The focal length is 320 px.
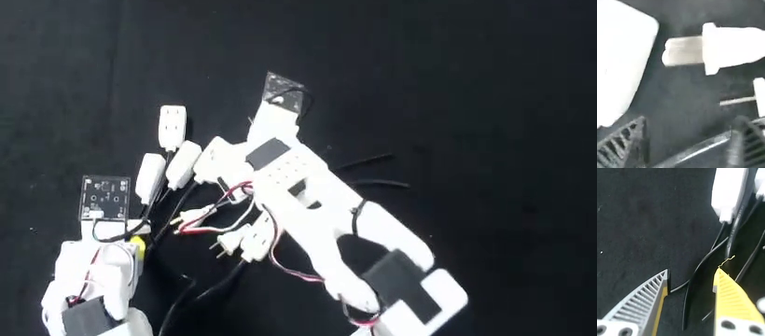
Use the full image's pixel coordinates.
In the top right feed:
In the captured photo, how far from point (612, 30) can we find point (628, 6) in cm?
1.6

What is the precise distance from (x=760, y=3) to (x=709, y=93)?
42 mm

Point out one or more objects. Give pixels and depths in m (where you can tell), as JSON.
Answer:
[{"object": "pale socket", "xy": [612, 59], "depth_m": 0.127}, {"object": "black cable", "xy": [682, 155]}, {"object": "thick plug", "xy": [745, 48], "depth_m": 0.120}]

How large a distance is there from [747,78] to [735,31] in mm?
22

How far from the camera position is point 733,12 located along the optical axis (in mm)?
127

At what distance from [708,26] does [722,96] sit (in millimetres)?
32

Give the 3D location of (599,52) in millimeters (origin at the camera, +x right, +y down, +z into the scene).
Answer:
(-33, -13, 127)

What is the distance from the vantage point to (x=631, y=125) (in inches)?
4.75

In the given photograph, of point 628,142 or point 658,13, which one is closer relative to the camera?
point 628,142

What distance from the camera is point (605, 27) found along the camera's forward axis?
0.405ft

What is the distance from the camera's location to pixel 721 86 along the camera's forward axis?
0.137 metres

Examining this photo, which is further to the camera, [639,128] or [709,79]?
[709,79]

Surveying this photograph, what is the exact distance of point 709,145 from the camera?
0.468ft

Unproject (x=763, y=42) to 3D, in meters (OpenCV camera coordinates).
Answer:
(0.030, -0.015, 0.118)

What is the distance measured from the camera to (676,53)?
0.127 meters

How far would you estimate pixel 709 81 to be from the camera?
0.452ft

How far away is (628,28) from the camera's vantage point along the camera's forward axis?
124mm
